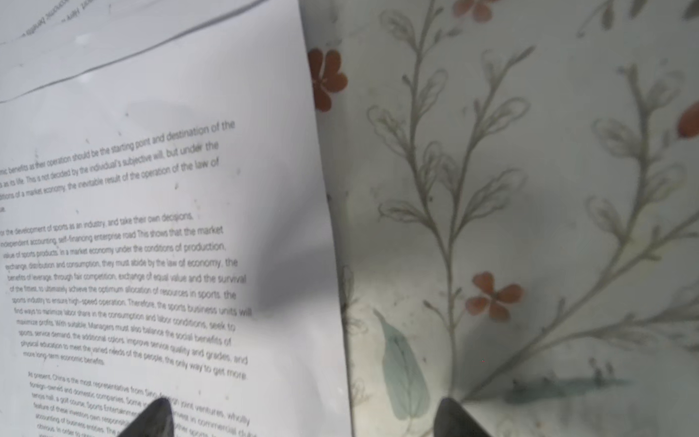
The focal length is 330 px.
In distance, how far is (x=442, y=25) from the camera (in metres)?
0.097

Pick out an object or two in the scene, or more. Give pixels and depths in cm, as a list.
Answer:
- paper (133, 246): 12.9 cm

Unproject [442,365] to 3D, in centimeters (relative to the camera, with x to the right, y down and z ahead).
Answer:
(2.8, 4.3, 10.7)

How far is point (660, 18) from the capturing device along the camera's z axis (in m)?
0.087

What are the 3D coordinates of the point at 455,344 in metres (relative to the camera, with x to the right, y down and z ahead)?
(0.031, 0.036, 0.106)

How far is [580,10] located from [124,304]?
179 mm

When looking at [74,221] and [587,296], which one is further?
[74,221]

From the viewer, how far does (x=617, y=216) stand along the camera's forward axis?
0.306ft

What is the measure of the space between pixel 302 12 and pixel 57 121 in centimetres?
11.6

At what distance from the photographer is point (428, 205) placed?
10.3cm

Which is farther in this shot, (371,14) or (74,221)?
(74,221)

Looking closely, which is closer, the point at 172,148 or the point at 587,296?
the point at 587,296

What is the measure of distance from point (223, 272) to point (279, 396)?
0.158 ft

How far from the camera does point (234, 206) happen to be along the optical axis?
11.6 cm

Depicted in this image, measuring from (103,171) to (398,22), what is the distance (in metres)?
0.125

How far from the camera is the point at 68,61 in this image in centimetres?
12.6

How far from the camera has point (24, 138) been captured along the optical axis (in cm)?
13.7

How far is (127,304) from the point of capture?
13.3 cm
